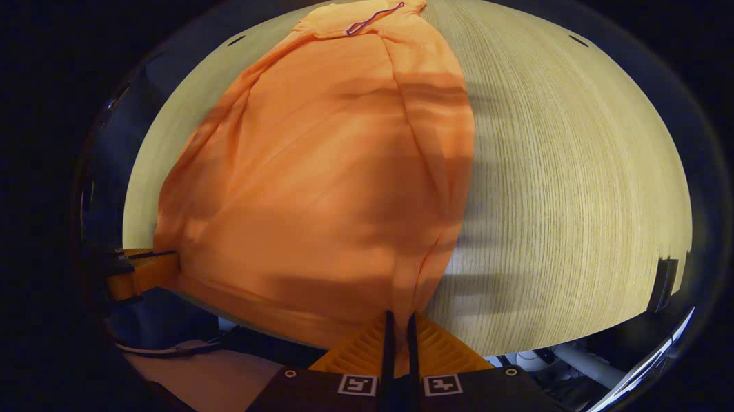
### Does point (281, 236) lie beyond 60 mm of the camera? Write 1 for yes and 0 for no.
1

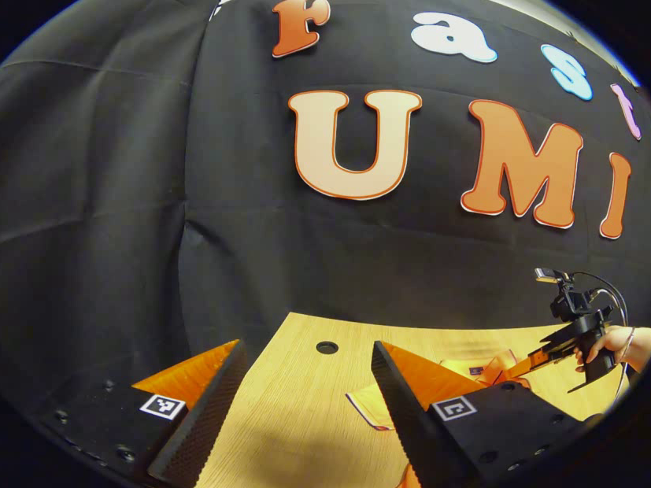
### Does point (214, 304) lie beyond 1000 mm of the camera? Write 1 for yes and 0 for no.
0

